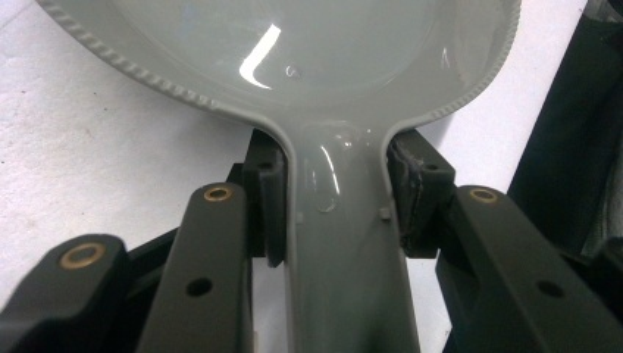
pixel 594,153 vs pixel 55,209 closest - pixel 55,209
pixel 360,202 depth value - 91 mm
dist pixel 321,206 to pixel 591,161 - 289 mm
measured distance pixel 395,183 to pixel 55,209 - 108 mm
